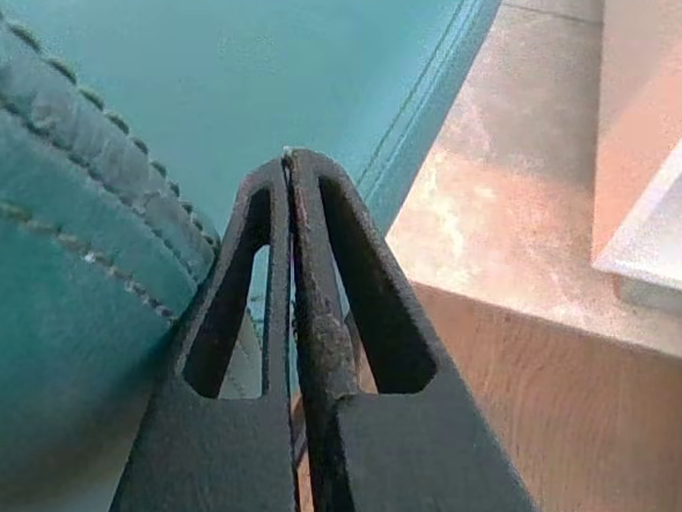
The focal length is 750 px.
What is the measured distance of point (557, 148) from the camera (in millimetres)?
1129

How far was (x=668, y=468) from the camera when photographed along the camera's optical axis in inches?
33.56

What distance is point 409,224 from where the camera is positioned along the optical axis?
1022 millimetres

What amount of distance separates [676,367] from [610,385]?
8.4cm

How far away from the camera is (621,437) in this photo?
87.0cm

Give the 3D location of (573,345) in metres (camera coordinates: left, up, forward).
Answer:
(-0.264, -0.102, 0.928)

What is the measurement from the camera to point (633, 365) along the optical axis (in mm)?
922

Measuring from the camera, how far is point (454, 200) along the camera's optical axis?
1.053 metres

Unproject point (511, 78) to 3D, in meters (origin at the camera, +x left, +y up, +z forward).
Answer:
(-0.260, 0.278, 1.199)

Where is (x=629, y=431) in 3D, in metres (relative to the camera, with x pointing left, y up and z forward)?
(-0.303, -0.186, 0.874)

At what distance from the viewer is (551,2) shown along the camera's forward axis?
126.0 centimetres

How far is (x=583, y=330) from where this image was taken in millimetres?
944

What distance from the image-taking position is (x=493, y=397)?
875 millimetres
